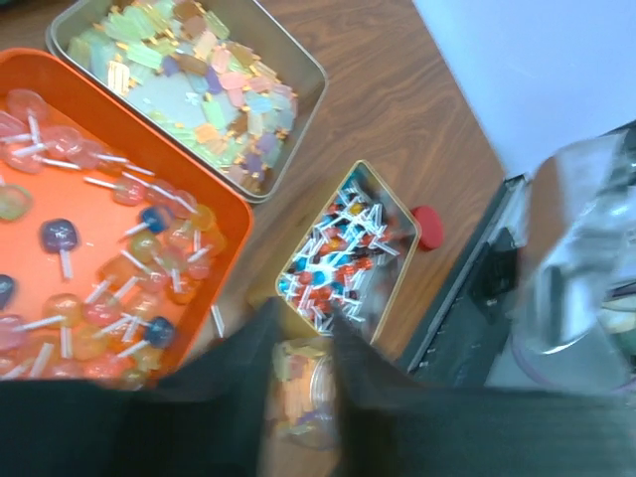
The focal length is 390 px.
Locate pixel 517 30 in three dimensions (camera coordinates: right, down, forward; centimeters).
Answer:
(35.2, -38.6, 69.9)

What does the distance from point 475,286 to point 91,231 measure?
505 millimetres

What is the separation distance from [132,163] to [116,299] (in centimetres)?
10.9

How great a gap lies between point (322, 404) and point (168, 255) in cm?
16.6

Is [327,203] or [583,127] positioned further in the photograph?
[583,127]

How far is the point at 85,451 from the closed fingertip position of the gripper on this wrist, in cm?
10.9

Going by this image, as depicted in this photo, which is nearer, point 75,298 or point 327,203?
point 75,298

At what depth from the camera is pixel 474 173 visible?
0.695 meters

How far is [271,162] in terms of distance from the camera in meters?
0.382

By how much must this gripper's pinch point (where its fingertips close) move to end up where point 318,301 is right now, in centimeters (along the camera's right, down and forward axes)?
(0.2, 3.5, 23.4)

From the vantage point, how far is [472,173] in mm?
689

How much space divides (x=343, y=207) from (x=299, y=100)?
12.9cm

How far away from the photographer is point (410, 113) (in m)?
0.607

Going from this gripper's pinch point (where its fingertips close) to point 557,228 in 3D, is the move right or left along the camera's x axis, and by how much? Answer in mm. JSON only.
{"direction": "right", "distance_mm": 102}

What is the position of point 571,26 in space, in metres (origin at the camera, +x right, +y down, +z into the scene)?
(0.423, -0.368, 0.654)

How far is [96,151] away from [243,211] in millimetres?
114

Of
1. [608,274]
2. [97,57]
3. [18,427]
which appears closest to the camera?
[18,427]

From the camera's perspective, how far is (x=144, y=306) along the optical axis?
282 millimetres

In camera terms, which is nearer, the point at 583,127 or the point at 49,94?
the point at 49,94

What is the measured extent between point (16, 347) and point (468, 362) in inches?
19.51

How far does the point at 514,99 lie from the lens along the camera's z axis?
762 mm

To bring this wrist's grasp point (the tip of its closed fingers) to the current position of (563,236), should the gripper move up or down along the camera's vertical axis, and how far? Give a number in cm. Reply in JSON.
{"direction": "up", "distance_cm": 2.7}

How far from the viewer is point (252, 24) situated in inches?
15.16

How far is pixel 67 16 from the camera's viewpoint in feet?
0.823

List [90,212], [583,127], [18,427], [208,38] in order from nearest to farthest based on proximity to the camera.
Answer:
[18,427] < [90,212] < [208,38] < [583,127]

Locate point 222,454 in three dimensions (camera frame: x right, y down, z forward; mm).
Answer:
(-22, 46, 83)

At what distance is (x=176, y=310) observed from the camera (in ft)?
0.989
